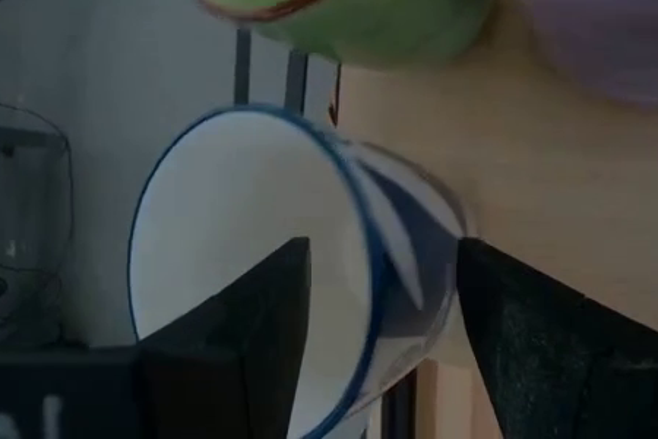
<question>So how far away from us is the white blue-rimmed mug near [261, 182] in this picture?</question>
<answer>13.5 centimetres.</answer>
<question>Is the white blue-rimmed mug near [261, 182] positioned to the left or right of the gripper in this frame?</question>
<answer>Left.</answer>
